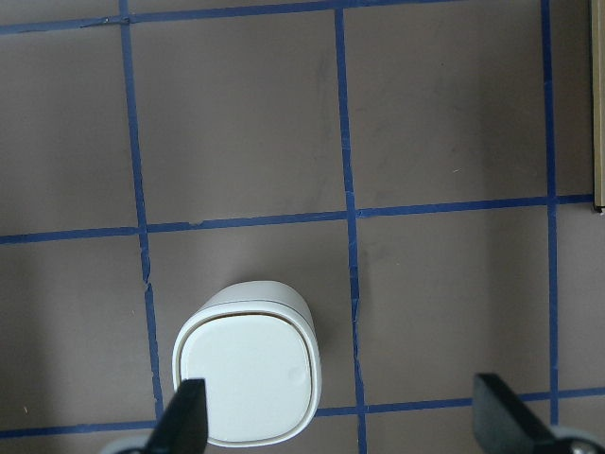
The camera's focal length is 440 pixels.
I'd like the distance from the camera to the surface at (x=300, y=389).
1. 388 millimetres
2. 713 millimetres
1.
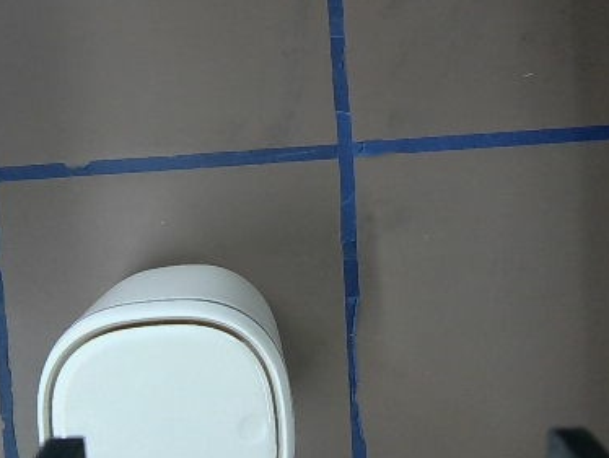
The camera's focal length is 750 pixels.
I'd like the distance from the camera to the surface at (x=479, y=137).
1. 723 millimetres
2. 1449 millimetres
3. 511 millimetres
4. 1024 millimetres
3.
